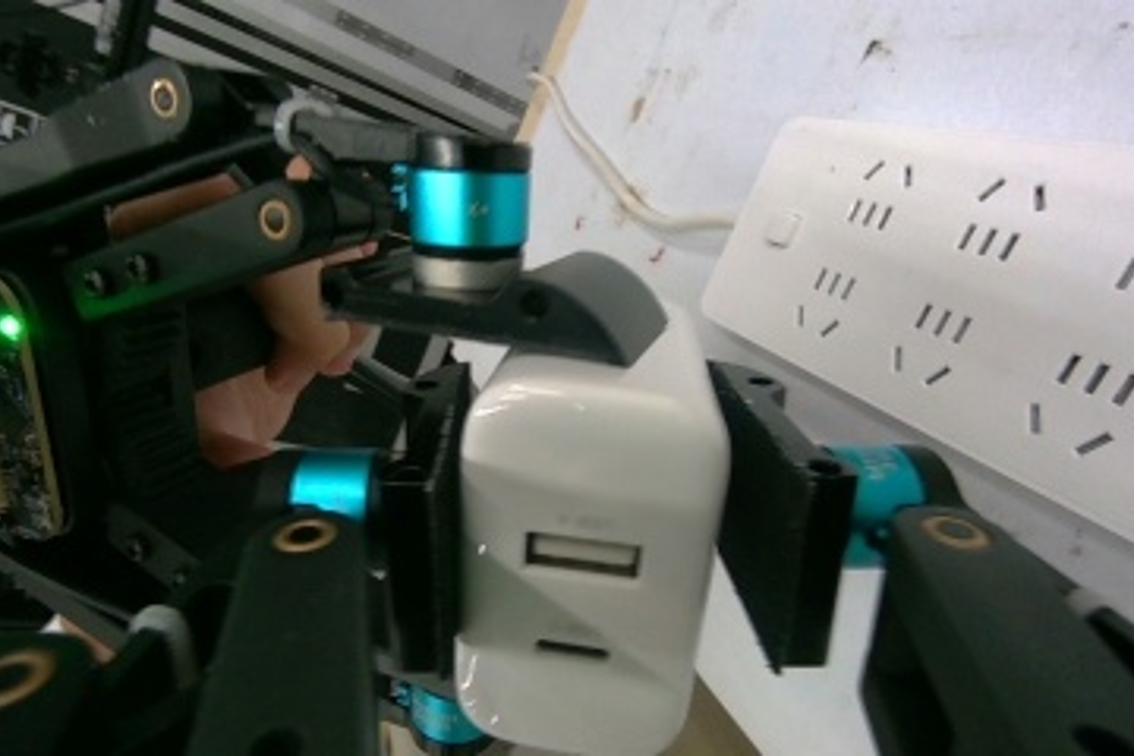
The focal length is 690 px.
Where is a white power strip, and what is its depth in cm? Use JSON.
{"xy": [949, 266], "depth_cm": 20.1}
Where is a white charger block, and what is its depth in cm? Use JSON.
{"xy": [644, 499], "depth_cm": 9.4}
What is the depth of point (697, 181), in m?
0.36
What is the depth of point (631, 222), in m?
0.40
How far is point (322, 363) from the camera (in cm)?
16.7
